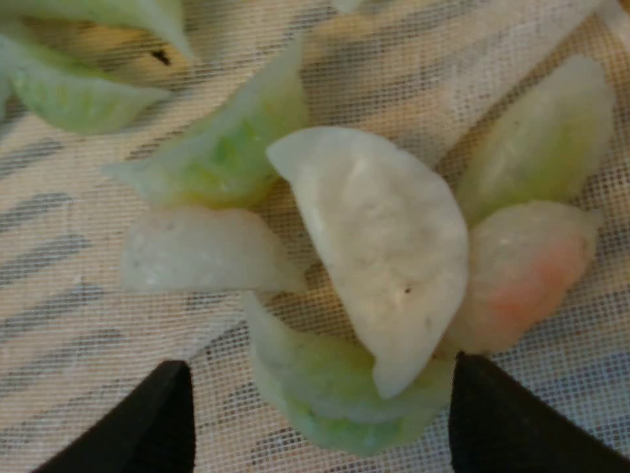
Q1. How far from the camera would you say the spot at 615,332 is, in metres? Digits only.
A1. 0.144

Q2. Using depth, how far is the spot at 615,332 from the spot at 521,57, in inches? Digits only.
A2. 2.7

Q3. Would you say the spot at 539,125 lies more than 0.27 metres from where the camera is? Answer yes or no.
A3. no

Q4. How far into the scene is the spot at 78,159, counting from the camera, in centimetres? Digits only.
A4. 16.9

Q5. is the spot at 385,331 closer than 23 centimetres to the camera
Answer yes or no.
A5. yes

